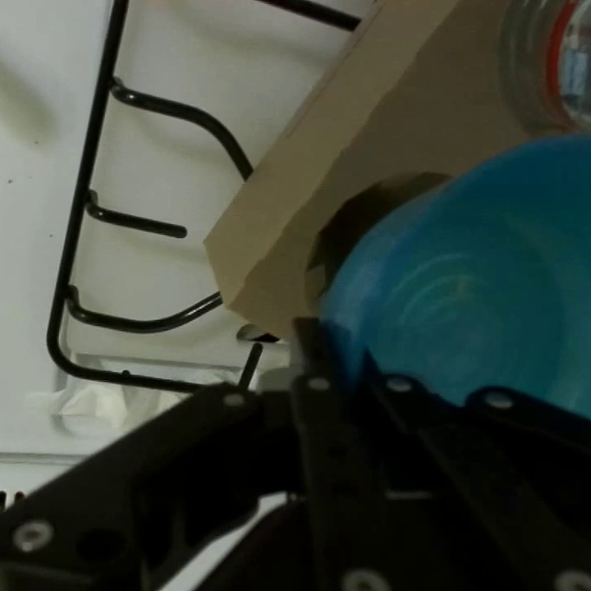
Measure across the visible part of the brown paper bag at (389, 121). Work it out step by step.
Real size ≈ 14.8 cm
Opposite edges: (212, 269), (499, 31)
Size in the image = √((499 - 212)² + (269 - 31)²) = 373 px
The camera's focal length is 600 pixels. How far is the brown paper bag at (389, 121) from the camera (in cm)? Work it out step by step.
Depth = focal length · real size / size in the image = 600 · 14.8 / 373 = 23.8 cm
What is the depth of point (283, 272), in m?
0.248
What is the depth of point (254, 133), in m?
0.336
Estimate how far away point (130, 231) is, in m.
0.350
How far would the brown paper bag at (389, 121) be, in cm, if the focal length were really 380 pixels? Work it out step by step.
Depth = focal length · real size / size in the image = 380 · 14.8 / 373 = 15.1 cm
